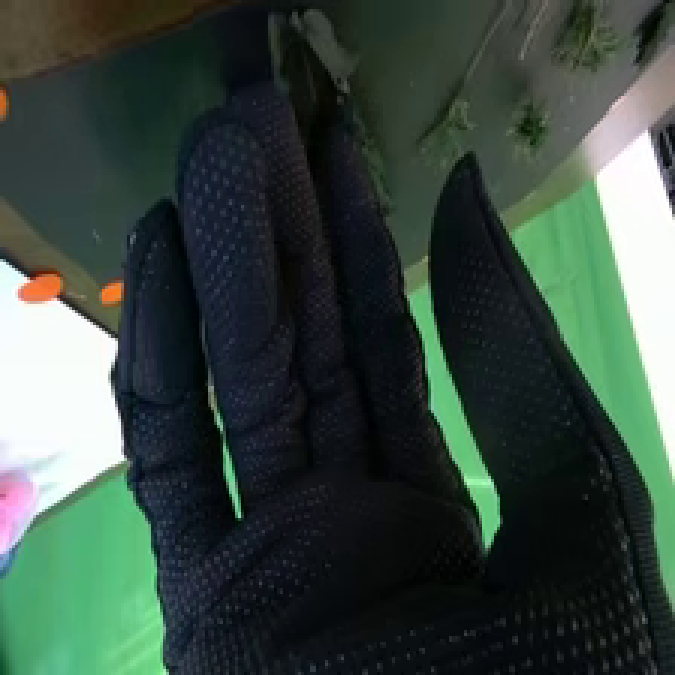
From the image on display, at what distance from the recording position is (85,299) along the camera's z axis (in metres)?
0.156

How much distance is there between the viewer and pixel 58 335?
167 mm

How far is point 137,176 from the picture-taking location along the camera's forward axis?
0.121 meters

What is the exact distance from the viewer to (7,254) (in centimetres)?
12.2

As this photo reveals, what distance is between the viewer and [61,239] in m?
0.126

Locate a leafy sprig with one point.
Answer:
(320, 58)

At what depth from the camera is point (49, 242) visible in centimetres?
12.4
